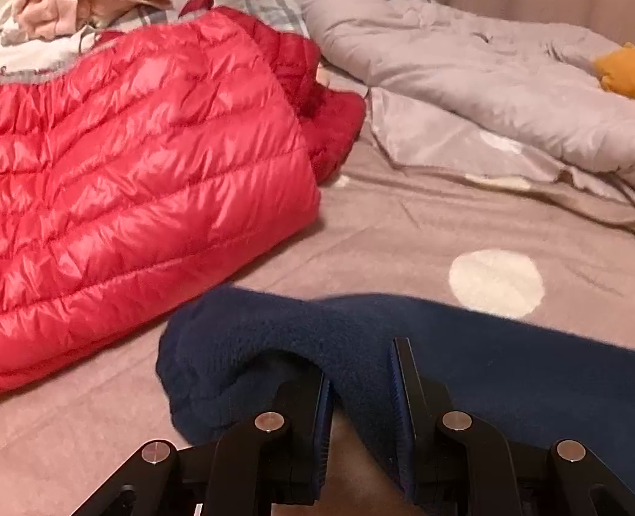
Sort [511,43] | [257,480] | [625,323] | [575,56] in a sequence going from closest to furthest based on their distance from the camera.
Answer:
[257,480] < [625,323] < [575,56] < [511,43]

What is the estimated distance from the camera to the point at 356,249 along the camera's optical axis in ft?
0.864

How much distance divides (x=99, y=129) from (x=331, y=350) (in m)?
0.217

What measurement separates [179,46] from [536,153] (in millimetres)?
360

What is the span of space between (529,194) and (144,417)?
343 millimetres

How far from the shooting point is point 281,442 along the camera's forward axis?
0.245 ft

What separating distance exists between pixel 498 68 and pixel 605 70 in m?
0.212

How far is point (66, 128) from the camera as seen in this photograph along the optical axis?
0.216 metres

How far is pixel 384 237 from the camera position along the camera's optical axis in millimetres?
270

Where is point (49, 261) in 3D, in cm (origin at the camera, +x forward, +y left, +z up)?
(17.9, 15.9, -0.3)

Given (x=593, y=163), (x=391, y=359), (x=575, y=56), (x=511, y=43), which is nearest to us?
(x=391, y=359)

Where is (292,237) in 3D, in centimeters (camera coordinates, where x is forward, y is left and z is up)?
(27.7, 1.8, 1.5)

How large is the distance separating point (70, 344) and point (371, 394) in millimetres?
184

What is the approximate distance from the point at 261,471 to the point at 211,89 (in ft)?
0.780

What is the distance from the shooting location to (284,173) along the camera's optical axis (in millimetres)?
242

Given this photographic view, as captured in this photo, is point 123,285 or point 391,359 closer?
point 391,359

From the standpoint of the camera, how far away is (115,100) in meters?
0.215

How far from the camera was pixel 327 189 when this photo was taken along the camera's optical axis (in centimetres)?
31.9

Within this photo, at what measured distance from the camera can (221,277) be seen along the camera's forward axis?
23.9 centimetres

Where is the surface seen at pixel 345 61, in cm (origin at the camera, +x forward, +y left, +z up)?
(55.4, -3.8, 32.1)

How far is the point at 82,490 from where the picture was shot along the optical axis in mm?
140

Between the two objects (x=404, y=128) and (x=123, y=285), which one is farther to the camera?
(x=404, y=128)

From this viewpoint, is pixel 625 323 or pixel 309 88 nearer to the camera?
pixel 625 323
